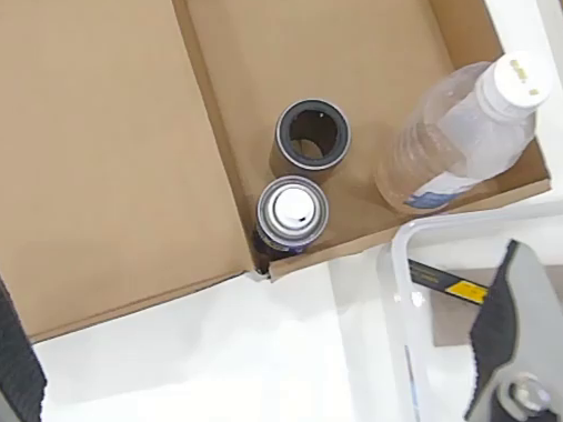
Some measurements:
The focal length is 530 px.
Q: Give your best guess for how wide the small can @ (290, 222) is.
A: 4.3 centimetres
Q: For this image, determine the depth of the bottle.
A: 27.7 centimetres
